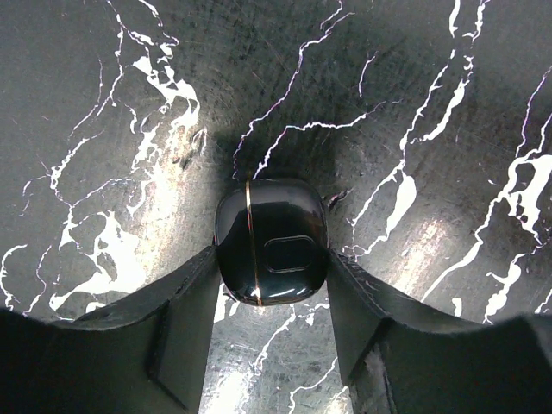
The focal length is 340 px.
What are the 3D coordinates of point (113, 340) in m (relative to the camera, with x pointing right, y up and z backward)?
(-0.025, -0.020, -0.051)

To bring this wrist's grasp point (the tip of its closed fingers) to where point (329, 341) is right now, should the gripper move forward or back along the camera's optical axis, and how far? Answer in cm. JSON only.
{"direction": "forward", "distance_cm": 2.0}

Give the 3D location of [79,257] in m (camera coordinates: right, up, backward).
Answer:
(-0.090, -0.021, -0.152)

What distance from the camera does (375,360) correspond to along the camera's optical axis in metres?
0.077

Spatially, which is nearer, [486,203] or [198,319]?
[198,319]

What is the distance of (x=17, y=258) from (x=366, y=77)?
0.171 m

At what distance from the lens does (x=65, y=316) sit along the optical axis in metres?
0.161

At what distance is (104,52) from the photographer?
12.7 cm

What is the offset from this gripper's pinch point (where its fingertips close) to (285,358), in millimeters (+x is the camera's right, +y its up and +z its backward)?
(6, -57, -22)

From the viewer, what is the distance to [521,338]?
0.121ft

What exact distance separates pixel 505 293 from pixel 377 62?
128 millimetres

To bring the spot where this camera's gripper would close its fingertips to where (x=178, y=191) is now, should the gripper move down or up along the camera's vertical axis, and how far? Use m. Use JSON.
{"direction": "up", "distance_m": 0.027}

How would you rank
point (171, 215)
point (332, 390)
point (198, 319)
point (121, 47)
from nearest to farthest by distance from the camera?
point (198, 319)
point (121, 47)
point (171, 215)
point (332, 390)

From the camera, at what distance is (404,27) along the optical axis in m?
0.128

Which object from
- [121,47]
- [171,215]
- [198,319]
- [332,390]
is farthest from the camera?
[332,390]

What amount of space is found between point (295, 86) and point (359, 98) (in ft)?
0.086

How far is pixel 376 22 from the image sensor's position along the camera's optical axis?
4.99 inches

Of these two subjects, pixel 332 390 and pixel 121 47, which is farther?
pixel 332 390

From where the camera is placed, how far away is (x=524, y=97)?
0.448 feet

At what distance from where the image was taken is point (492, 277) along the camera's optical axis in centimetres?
16.1

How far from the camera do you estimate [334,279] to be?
0.423ft

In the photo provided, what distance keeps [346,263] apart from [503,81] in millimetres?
98

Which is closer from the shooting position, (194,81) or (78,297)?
(194,81)

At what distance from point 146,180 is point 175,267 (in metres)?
0.042

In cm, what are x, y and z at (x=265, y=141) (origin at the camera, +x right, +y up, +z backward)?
(-0.5, 2.8, -13.9)

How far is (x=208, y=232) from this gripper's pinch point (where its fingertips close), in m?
0.030
